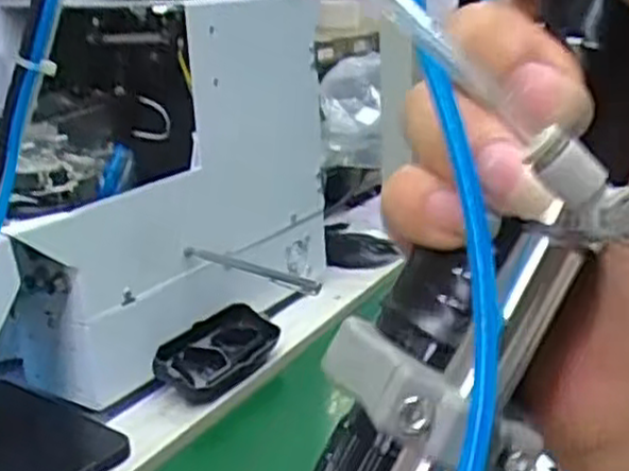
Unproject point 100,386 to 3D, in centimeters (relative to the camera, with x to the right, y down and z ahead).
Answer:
(-14.9, 10.6, 58.2)

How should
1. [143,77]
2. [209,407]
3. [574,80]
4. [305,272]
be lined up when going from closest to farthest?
1. [574,80]
2. [209,407]
3. [143,77]
4. [305,272]

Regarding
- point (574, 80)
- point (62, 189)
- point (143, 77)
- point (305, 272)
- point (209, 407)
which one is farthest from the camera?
point (305, 272)

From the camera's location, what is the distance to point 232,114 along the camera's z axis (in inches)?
25.66

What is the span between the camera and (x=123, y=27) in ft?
2.055

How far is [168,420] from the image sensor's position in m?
0.579

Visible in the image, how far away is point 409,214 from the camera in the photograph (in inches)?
6.51

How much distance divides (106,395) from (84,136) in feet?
0.712

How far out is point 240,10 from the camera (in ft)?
1.901

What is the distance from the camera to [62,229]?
0.514 m

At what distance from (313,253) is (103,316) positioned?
9.76 inches

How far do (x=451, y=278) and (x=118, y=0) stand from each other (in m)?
0.537

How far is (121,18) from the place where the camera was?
62.3 centimetres

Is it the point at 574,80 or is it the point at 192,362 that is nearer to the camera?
the point at 574,80

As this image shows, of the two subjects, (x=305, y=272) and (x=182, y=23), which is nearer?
(x=182, y=23)

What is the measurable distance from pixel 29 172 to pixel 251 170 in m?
0.216

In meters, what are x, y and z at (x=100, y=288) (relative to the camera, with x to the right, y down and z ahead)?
(-0.142, 0.035, 0.553)

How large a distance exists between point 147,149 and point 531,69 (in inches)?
21.54

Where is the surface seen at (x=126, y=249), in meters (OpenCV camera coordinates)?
(-0.126, 0.010, 0.562)

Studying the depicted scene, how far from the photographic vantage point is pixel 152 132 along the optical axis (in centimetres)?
66.4

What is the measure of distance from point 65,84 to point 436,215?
1.830 feet

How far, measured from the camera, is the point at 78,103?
0.668 m

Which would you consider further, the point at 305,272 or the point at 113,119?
the point at 305,272
